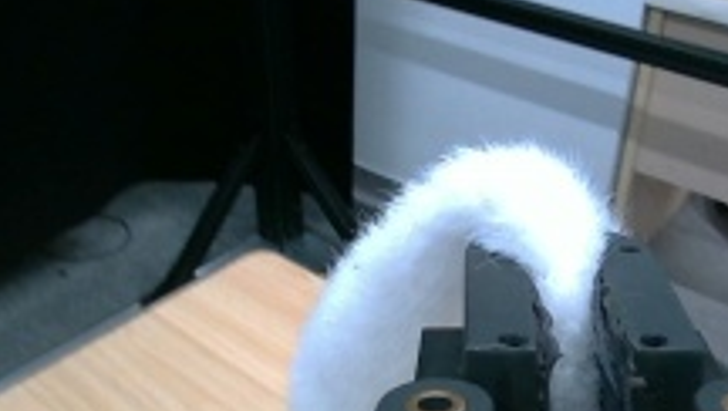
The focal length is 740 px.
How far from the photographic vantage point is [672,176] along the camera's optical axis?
1.420 metres

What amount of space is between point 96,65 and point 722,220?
1.560 meters

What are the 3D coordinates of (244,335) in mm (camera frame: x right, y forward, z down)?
(-103, 672, 116)

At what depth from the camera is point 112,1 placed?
1.624 metres

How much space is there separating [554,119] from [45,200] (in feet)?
3.646

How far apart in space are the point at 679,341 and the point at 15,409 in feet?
2.078

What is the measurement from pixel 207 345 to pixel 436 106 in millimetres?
1178

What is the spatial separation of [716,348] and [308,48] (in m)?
1.071

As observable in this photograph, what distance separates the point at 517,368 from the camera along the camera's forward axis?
0.253 feet

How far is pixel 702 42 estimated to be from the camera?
1247mm

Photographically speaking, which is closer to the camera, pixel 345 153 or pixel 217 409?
pixel 217 409

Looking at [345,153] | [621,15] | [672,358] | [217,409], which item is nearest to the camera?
[672,358]

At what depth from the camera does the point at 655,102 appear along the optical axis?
137.7cm

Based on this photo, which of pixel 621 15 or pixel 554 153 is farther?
pixel 554 153

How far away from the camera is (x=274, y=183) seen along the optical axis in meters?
1.741

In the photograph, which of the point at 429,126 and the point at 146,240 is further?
the point at 146,240

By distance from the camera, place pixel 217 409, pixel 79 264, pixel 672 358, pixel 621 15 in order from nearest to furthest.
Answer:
1. pixel 672 358
2. pixel 217 409
3. pixel 621 15
4. pixel 79 264

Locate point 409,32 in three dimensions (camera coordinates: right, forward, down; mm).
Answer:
(110, 1701, -395)

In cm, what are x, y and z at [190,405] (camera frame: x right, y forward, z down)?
(-13.4, 60.2, 15.9)

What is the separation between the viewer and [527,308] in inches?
3.43

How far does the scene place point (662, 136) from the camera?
1.398 m

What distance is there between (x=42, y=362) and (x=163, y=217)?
548mm

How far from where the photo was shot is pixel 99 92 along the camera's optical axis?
170.0cm
